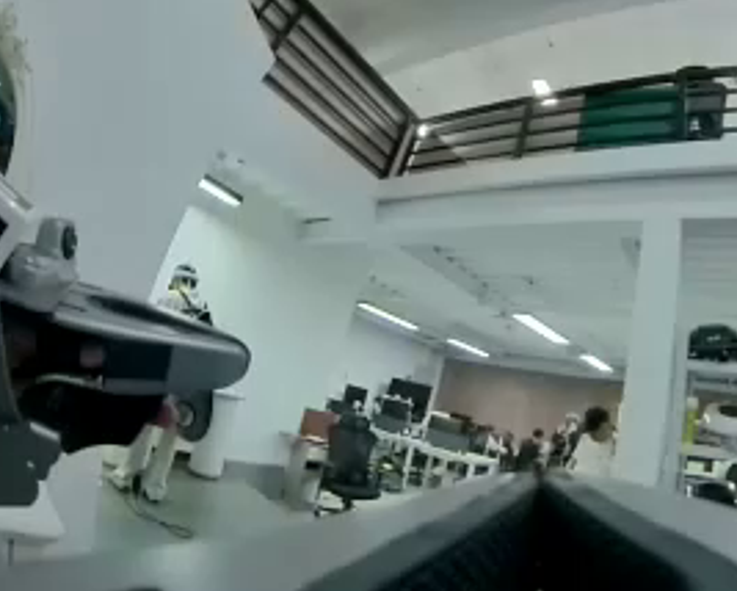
In this picture, how far from the camera is point (x=371, y=211)? Report lengths in meters. Return JSON.
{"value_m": 3.63}

Depth of point (x=324, y=258) from the viewer? Report lengths in meters. Return JSON.
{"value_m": 4.87}

Looking at this photo, is point (x=730, y=200) or point (x=293, y=153) farther from where the picture was taken? Return JSON.
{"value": "point (x=293, y=153)"}

Which one is deeper in the image, point (x=724, y=244) or point (x=247, y=396)? Return JSON.
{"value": "point (x=247, y=396)"}

How far apart, point to point, are point (x=293, y=153) and point (x=721, y=178)? Report lengths in meters. Return JSON.
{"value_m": 2.99}

Is point (x=721, y=178) less than 0.86 m from the camera? Return JSON.
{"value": false}

Compute the norm of the vector from point (x=324, y=258) to point (x=371, y=211). Report lengths in meters. Return JSON.
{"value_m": 1.37}

What is the distance between point (x=247, y=396) and point (x=724, y=244), measured point to point? Report lengths in meters. Return JSON.
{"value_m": 4.47}

